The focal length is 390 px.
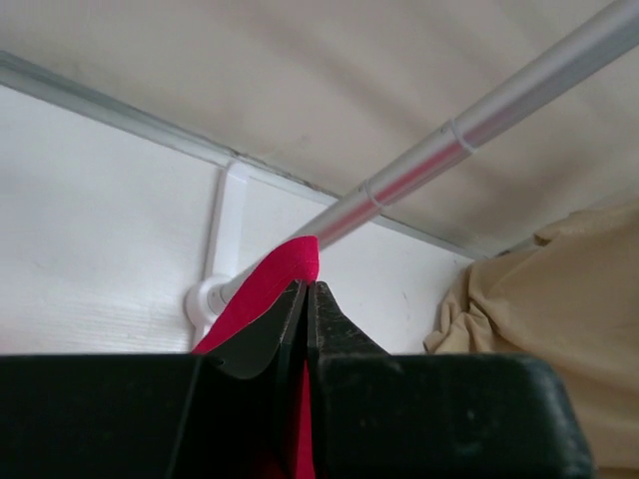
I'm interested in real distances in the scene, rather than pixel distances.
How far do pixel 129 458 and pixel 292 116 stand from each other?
1.631 feet

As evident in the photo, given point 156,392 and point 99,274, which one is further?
point 99,274

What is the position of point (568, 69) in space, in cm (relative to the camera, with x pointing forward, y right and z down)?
(16.2, 10.3, -7.4)

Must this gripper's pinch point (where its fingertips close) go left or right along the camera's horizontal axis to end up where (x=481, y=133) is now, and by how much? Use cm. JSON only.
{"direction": "right", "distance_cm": 8.4}

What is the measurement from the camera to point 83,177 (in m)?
0.40

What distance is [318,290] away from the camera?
12.7 centimetres

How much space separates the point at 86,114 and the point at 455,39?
1.339ft

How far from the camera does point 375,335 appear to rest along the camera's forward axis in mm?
545

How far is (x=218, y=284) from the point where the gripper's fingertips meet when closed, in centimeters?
27.3

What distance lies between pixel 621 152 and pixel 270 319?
0.69 m

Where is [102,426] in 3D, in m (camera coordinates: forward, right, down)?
(0.031, -0.018, 0.014)

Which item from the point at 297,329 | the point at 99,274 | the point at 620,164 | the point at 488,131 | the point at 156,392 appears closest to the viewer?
the point at 156,392

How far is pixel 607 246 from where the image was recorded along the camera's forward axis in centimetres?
51.8

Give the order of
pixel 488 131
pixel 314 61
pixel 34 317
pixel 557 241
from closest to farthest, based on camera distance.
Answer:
pixel 488 131 → pixel 34 317 → pixel 314 61 → pixel 557 241

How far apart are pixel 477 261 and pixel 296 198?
0.36 meters

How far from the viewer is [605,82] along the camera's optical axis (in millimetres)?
470

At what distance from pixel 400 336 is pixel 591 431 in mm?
248

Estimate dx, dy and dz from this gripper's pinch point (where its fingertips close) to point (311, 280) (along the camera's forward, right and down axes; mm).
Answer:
(4, 1, -2)

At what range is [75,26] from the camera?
0.38 m

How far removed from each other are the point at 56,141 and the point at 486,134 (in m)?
0.41

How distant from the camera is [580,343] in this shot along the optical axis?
508 millimetres

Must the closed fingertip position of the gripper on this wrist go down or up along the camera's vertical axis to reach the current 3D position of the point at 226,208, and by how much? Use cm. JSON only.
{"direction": "up", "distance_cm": 6.0}

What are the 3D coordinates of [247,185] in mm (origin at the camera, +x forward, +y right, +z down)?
(519, -100, -80)

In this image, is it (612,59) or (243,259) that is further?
(243,259)

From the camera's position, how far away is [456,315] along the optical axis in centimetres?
62.4

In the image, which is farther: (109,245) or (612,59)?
(109,245)

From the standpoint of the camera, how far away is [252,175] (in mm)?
535
